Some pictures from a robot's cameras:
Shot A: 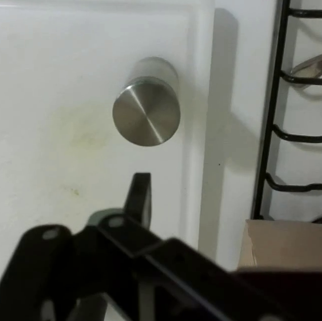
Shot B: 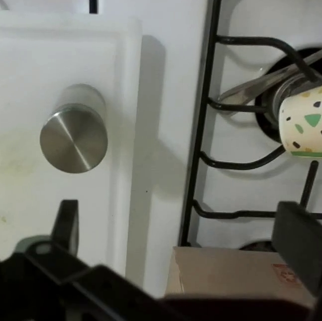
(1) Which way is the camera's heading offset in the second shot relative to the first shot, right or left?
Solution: right
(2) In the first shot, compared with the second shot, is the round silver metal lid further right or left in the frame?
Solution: right
